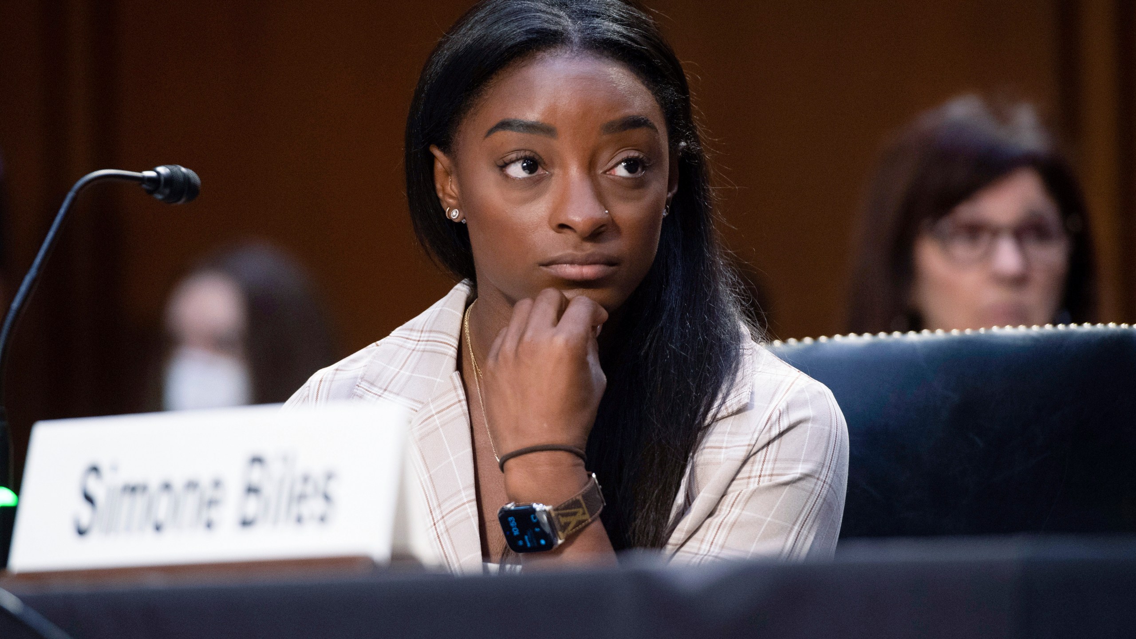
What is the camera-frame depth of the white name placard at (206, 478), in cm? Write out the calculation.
Edge pixels: (20, 493), (401, 480)
Real size across the view ≈ 20.7 cm
Size in pixels = sqrt((401 - 20)^2 + (493 - 480)^2) = 381 px
Focal length ≈ 8820 px
Distance from the camera = focal length * real size / size in pixels = 8820 * 20.7 / 381 = 479.2 cm
